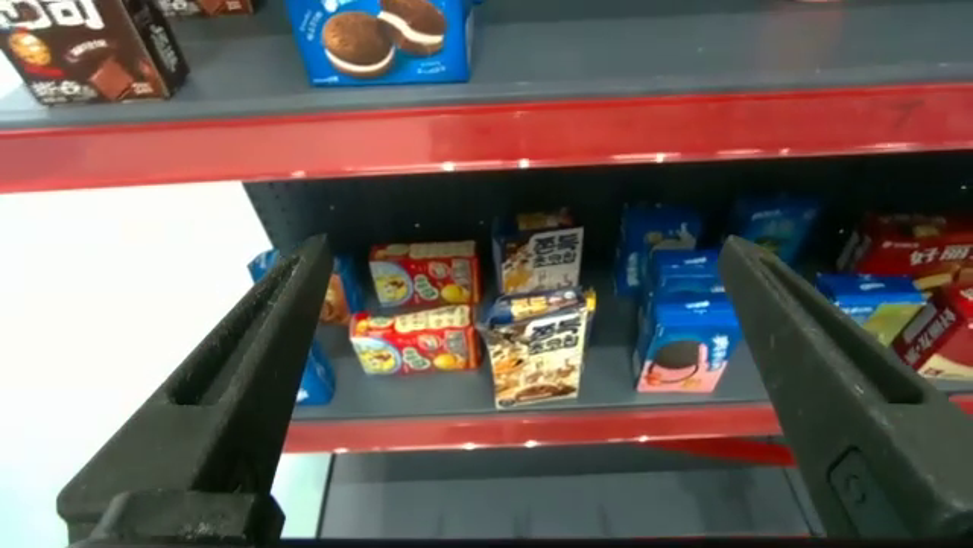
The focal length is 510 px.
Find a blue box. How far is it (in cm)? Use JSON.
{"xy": [370, 44], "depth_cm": 31.4}
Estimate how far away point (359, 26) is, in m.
0.306
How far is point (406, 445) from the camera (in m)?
0.642
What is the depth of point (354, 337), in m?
0.597
